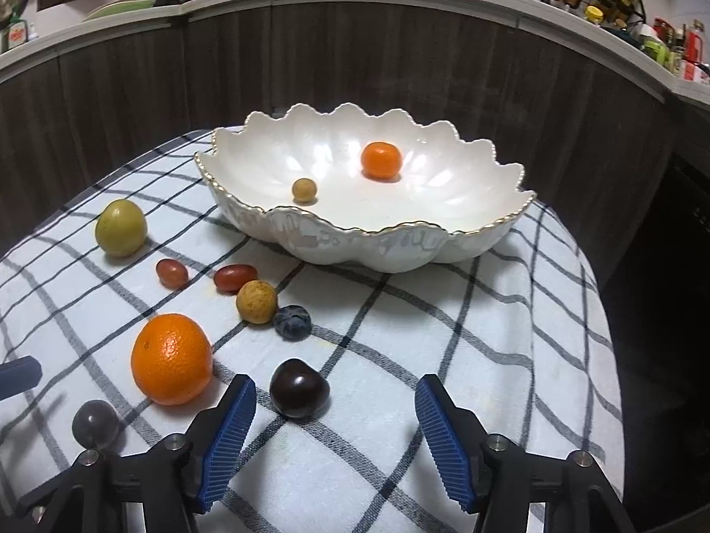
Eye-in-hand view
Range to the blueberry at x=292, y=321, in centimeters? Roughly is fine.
18 centimeters

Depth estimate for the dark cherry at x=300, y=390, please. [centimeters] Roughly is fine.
14 centimeters

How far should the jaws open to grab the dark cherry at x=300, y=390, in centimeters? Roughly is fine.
3 centimeters

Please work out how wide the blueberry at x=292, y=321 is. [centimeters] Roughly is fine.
2 centimeters

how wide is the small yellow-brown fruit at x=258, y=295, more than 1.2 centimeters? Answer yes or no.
yes

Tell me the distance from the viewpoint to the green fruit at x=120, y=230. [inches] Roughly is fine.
8 inches

